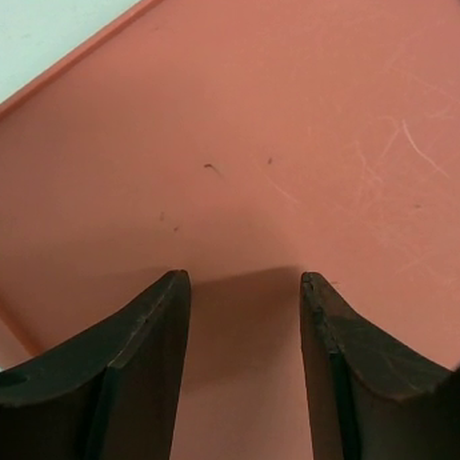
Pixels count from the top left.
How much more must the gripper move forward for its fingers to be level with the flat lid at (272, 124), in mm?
33
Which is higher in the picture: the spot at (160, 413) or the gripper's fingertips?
the gripper's fingertips
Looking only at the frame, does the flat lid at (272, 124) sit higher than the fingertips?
yes
